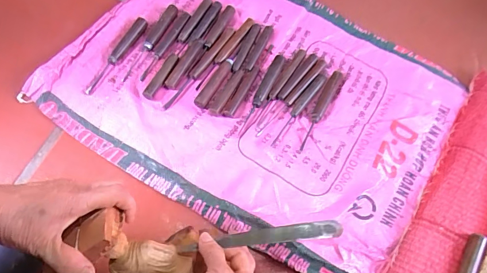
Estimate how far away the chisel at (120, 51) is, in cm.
65.1
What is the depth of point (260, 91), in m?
0.637
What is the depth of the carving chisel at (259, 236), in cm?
43.4
